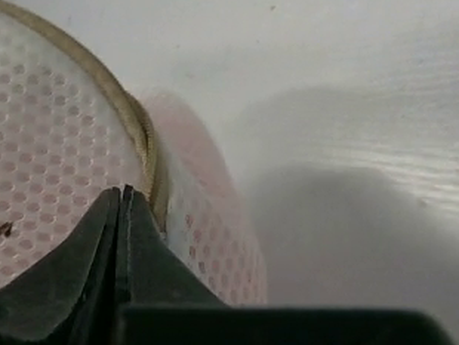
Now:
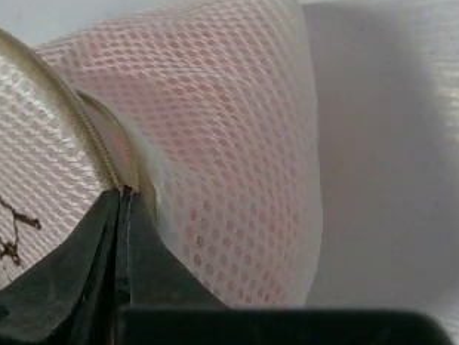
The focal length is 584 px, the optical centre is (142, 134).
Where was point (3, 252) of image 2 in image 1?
moved
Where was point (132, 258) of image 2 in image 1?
on the gripper
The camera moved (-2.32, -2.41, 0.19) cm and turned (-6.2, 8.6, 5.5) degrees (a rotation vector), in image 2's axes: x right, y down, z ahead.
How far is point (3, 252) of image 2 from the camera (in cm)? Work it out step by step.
Same point in image 1: it moved, so can't triangulate
Estimated depth ≈ 20.3 cm
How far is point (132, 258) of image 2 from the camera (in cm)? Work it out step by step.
Same point in image 1: it moves with the camera, so can't triangulate
Estimated depth ≈ 9.9 cm
